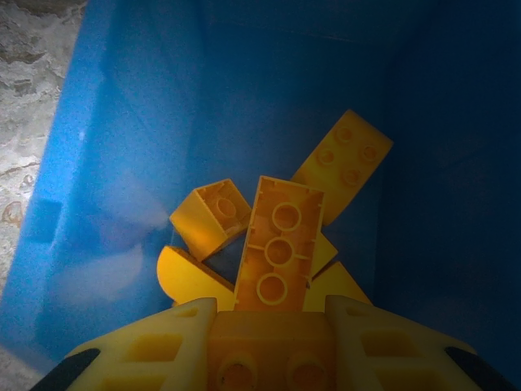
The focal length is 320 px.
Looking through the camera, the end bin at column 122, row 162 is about 11.6 cm away.
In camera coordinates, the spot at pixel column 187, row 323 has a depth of 7.4 cm.
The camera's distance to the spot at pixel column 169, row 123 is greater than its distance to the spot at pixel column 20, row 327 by 8.2 cm.
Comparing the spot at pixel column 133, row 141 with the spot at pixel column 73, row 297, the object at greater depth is the spot at pixel column 133, row 141.
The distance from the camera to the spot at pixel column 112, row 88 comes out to 10.2 cm.
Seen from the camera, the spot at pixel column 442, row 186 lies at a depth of 13.7 cm.
